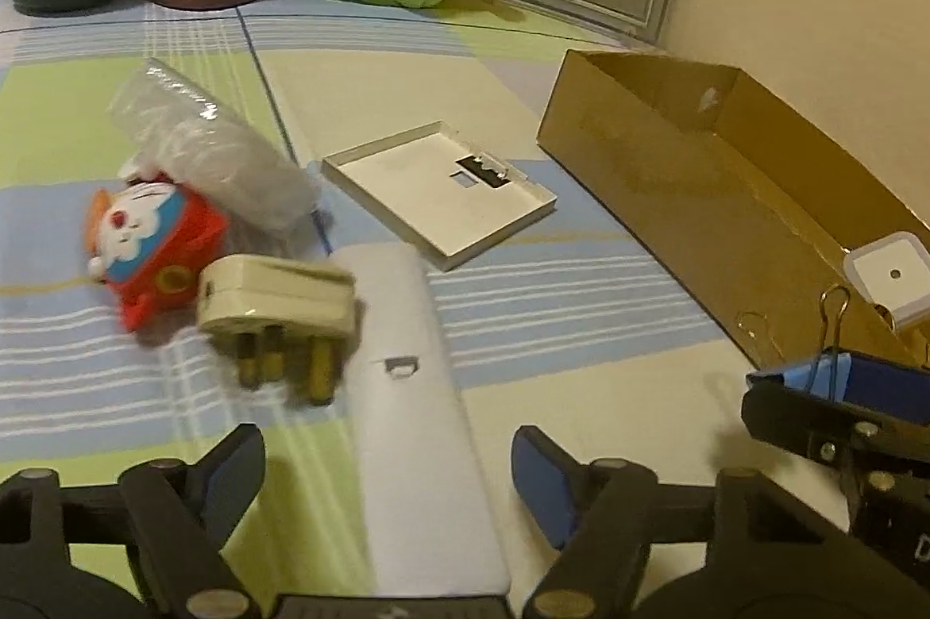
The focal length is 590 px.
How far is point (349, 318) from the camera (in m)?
0.189
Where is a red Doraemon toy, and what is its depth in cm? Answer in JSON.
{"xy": [151, 252], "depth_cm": 17.8}
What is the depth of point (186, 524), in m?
0.078
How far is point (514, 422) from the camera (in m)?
0.200
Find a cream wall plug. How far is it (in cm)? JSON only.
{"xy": [278, 316], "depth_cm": 17.1}
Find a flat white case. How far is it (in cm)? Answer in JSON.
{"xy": [437, 193], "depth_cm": 28.7}
